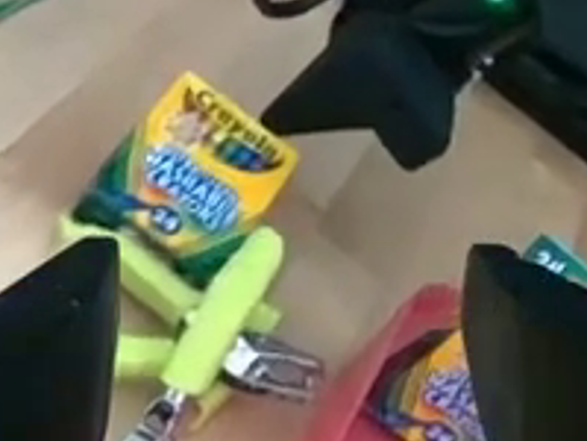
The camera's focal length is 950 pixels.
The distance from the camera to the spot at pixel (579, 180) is 65 cm.
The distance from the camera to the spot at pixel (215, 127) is 40 cm.
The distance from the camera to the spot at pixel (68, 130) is 46 cm.
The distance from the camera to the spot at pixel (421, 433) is 46 cm.
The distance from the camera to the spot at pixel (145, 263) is 40 cm.
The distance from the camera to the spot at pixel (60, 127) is 46 cm.
